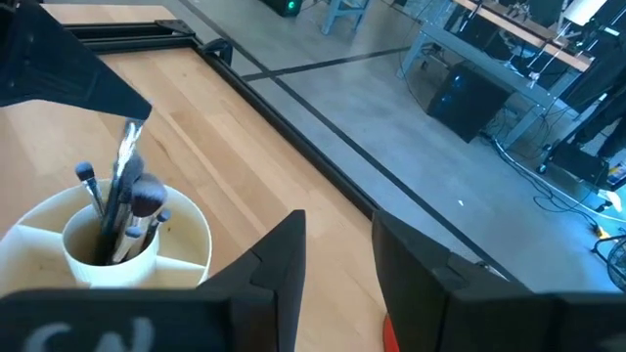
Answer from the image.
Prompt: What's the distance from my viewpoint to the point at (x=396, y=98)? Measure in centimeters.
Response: 295.0 cm.

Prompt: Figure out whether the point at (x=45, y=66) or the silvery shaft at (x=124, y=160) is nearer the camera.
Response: The point at (x=45, y=66).

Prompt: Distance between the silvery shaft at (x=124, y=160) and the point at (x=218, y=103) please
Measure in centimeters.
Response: 40.6 cm.

